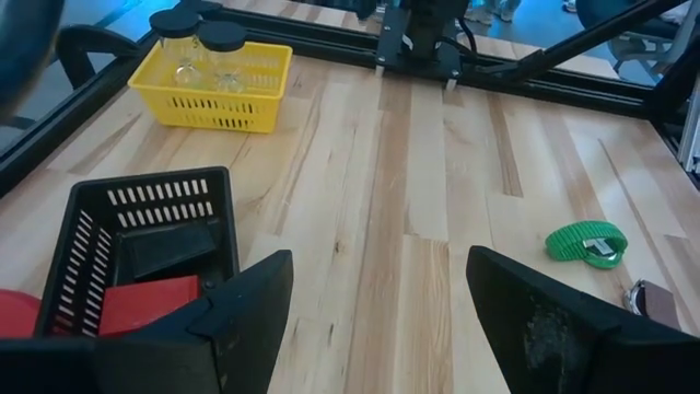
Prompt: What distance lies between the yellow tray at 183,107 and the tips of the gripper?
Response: Around 348 mm, I'd say.

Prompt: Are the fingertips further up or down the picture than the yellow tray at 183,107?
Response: In the picture, the fingertips appear further down.

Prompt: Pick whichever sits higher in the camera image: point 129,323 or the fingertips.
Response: The fingertips are higher in the camera image.

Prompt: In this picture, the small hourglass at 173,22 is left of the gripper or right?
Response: It's left for the small hourglass at 173,22.

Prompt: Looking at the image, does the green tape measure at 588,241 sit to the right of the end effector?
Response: yes

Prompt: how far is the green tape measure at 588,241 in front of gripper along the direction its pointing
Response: Around 212 mm to go.

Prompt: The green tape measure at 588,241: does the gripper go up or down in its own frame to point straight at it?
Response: Move down.

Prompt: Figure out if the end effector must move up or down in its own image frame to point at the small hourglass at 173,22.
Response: Go up.

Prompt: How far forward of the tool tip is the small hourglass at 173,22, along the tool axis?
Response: 292 mm ahead.

